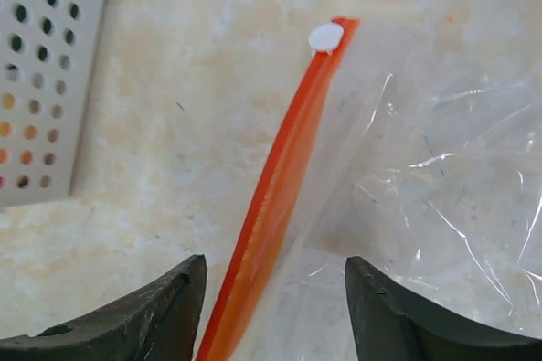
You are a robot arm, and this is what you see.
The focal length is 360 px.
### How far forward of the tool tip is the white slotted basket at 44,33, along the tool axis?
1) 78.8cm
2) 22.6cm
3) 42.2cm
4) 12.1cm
4)

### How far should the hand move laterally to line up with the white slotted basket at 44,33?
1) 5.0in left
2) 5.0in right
1)

